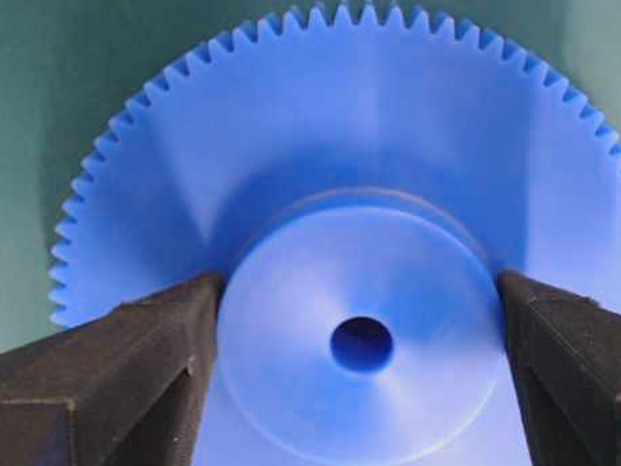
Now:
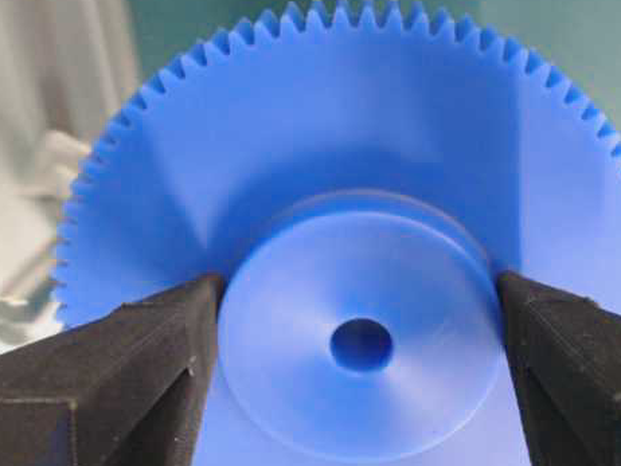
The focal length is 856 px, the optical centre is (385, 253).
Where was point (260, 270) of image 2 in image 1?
moved
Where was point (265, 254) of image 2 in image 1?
moved
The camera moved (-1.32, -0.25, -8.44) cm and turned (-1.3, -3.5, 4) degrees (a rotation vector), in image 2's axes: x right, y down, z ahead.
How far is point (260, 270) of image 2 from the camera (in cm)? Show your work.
Same point in image 1: it moved, so can't triangulate
Depth by eye ≈ 15.3 cm
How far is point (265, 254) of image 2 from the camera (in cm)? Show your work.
Same point in image 1: it moved, so can't triangulate
Depth by eye ≈ 15.2 cm
